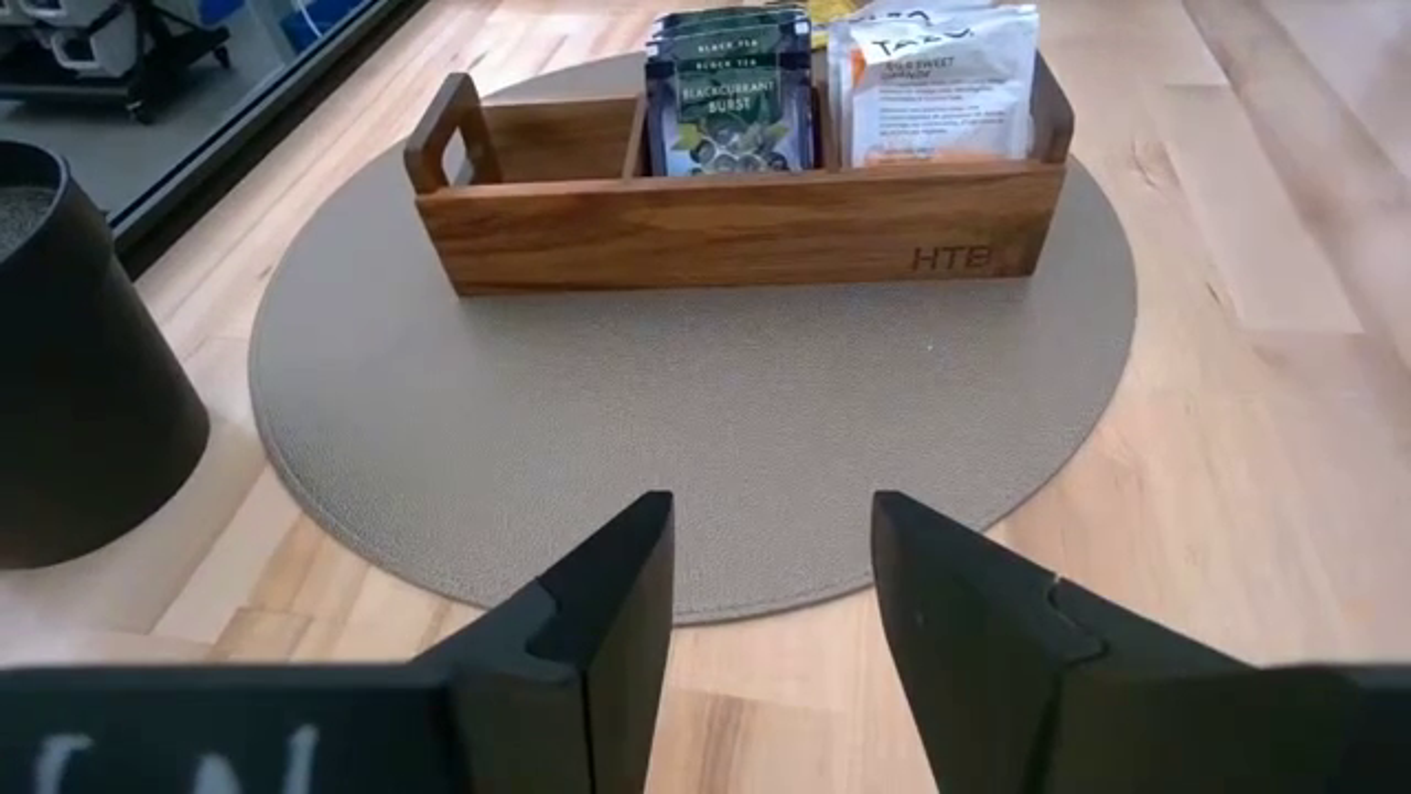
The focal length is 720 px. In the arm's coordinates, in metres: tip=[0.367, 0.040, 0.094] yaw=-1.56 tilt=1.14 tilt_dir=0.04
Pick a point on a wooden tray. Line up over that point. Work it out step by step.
Wooden tray: at (561, 221)
Spot straight below the gripper: (783, 754)
Gap right in the picture: about -0.072 m
Gap up in the picture: about 0.180 m
Picture right, in the arm's axes = (cos(yaw), sin(yaw)) = (cos(-1.56), sin(-1.56)) = (0.011, -1.000)
Picture up, in the arm's axes = (-sin(yaw), cos(yaw)) = (1.000, 0.011)
Move = gap right * picture right + gap up * picture up = -0.072 * (0.011, -1.000) + 0.180 * (1.000, 0.011) = (0.179, 0.074) m
New position = tip + move = (0.367, 0.040) + (0.179, 0.074) = (0.546, 0.114) m
Length of the move = sqrt(0.179^2 + 0.074^2) = 0.194 m
Lined up to begin with (within 0.02 m)? 0.194 >= 0.02, so no
